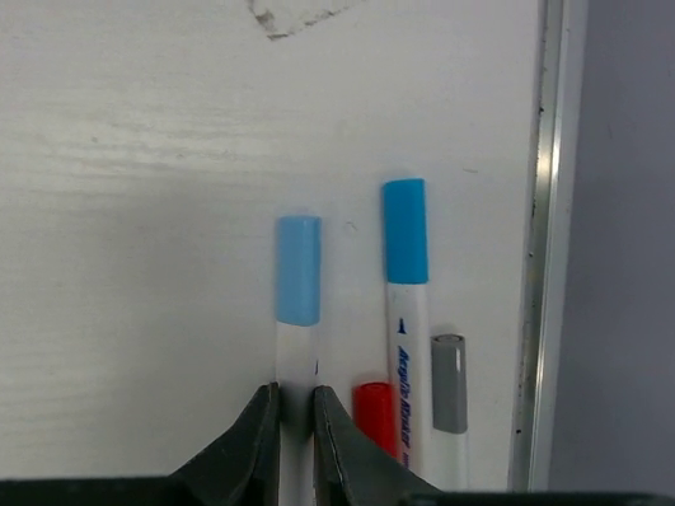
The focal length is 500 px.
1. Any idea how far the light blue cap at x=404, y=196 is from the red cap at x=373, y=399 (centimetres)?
6.3
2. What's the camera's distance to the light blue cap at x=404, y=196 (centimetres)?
14.7
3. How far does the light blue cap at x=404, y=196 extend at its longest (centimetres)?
3.1
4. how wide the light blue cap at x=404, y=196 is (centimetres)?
1.2
